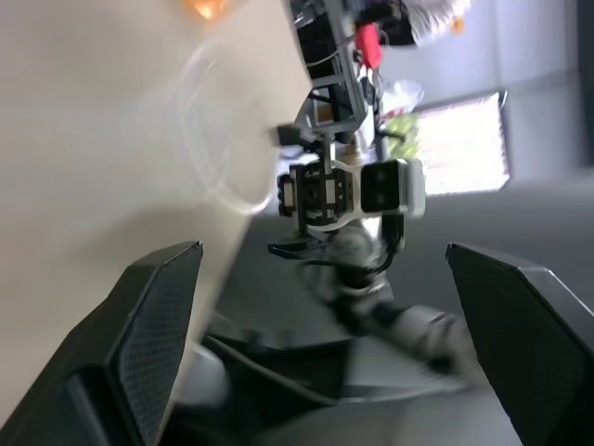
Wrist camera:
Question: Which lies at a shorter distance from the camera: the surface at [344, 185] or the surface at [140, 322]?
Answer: surface at [140, 322]

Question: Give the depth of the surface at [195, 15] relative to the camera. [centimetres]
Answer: 31.2

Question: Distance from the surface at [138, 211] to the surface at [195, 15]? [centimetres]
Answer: 18.5

